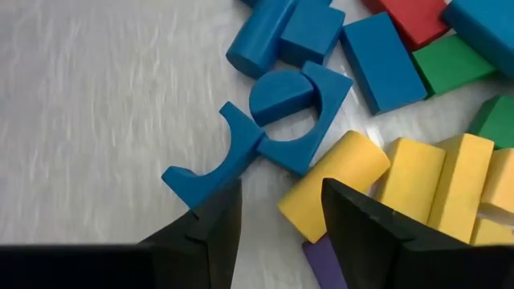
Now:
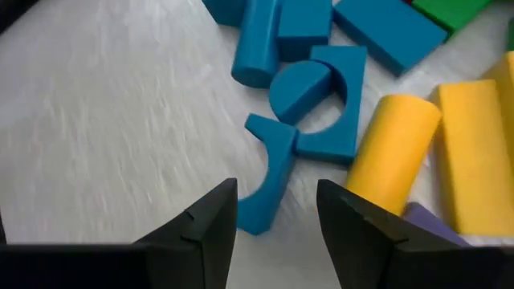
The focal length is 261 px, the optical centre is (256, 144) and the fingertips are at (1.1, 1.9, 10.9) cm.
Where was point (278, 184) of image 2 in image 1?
[232, 172]
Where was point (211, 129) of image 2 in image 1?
[191, 98]
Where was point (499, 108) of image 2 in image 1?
[437, 177]
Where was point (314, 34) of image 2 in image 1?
[313, 48]
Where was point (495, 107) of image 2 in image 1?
[435, 175]
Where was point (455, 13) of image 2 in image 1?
[443, 79]
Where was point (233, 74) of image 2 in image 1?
[227, 56]
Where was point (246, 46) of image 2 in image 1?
[249, 35]
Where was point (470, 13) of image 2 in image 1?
[455, 83]
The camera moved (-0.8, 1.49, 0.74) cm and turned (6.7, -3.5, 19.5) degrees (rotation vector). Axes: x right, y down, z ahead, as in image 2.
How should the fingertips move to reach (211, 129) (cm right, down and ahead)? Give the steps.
In image 1: (191, 98)
Lens distortion: small
Without the rotation = (191, 98) rotated by (-6.7, 3.5, -19.5) degrees = (202, 150)
Parallax in y = 150 - 129 = 21 px
Pixels from centre = 150 - 144 = 6 px
Depth = (focal length · move down - pixels from centre · move ahead) / parallax = (261 · 1.49 - 6 · 0.74) / 21 = (388.89 - 4.44) / 21 = 384.45 / 21 = 18.3 cm
Right of the camera = (x - centre x) · depth / focal length = (211 - 256) · 18.3 / 261 = -3.2 cm
Down from the camera = (y - centre y) · depth / focal length = (129 - 144) · 18.3 / 261 = -1.1 cm
Offset = (right, down, depth) - fingertips = (-3.2, -1.1, 18.3) - (1.1, 1.9, 10.9) = (-4.3, -3.0, 7.4) cm
Would closing now pinch that exact spot? no
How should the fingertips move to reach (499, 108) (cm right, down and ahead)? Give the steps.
In image 1: (437, 177)
Lens distortion: small
Without the rotation = (437, 177) rotated by (-6.7, 3.5, -19.5) degrees = (469, 141)
Parallax in y = 141 - 108 = 33 px
Pixels from centre = 141 - 144 = -3 px
Depth = (focal length · move down - pixels from centre · move ahead) / parallax = (261 · 1.49 - (-3) · 0.74) / 33 = (388.89 - (-2.22)) / 33 = 391.11 / 33 = 11.9 cm
Right of the camera = (x - centre x) · depth / focal length = (499 - 256) · 11.9 / 261 = 11.1 cm
Down from the camera = (y - centre y) · depth / focal length = (108 - 144) · 11.9 / 261 = -1.6 cm
Offset = (right, down, depth) - fingertips = (11.1, -1.6, 11.9) - (1.1, 1.9, 10.9) = (10.0, -3.5, 1.0) cm
Would closing now pinch that exact spot? no
